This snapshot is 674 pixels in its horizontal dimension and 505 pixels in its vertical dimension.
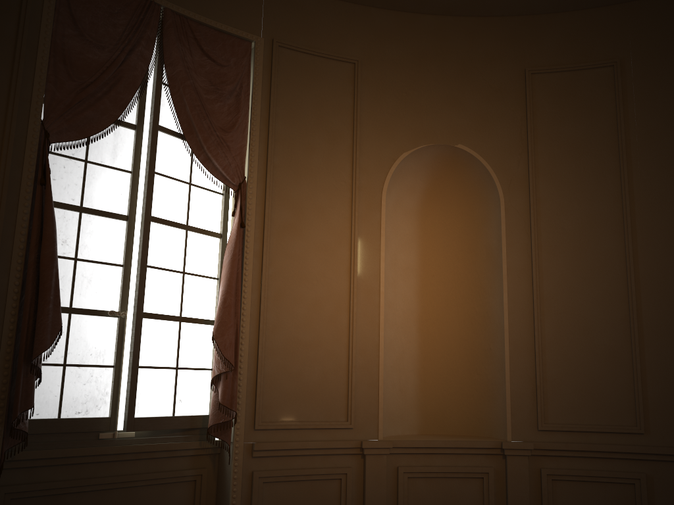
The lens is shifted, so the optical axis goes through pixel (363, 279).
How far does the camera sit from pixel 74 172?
3.57 meters

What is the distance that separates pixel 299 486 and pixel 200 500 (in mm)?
649

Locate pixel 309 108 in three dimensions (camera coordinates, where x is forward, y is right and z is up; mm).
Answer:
(4371, -411, 1284)

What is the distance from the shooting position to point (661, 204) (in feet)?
13.9

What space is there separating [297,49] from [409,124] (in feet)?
3.34

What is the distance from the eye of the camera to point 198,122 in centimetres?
389

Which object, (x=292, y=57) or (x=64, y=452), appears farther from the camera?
(x=292, y=57)

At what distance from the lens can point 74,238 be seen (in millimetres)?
3520

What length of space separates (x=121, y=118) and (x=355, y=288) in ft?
6.23

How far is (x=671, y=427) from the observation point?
3984mm

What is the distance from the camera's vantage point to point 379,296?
430cm

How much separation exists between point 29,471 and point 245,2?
134 inches

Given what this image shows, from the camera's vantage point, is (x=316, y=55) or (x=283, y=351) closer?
(x=283, y=351)

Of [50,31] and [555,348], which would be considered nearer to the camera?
[50,31]

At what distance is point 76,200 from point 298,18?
7.09 ft

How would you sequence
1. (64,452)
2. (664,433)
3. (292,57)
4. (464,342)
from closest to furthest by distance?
(64,452)
(664,433)
(292,57)
(464,342)

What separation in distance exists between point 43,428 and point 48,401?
5.9 inches

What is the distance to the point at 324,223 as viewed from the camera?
4.27 m

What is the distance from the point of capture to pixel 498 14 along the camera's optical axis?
15.6ft

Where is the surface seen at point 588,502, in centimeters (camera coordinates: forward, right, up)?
(405, 156, -155)

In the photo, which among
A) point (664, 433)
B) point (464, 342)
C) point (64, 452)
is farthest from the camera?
point (464, 342)

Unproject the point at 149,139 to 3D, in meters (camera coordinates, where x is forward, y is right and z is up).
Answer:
(3.79, -1.40, 0.91)

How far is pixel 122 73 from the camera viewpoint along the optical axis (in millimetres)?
3591
